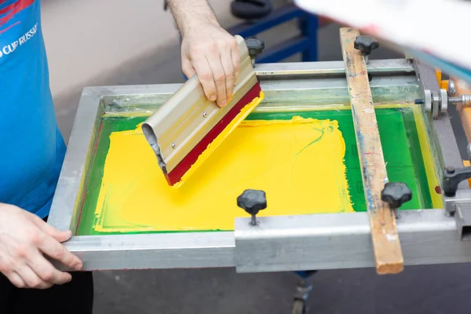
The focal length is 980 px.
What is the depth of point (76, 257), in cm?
137.9
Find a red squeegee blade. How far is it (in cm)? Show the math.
Location: (211, 136)
Endpoints: (168, 182), (259, 84)
Apparent size = sqrt((259 - 168)**2 + (182 - 84)**2) = 134 px
Actual size ~ 21.0 cm
Depth = focal length * actual size / apparent size = 980 * 21.0 / 134 = 153.6 cm
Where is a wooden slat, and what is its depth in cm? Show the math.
Location: (370, 159)
Endpoints: (345, 27), (392, 272)
Apparent size = sqrt((392 - 345)**2 + (272 - 27)**2) = 249 px
Actual size ~ 36.2 cm
Depth = focal length * actual size / apparent size = 980 * 36.2 / 249 = 142.5 cm
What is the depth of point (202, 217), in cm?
146.1
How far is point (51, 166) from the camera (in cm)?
166.1
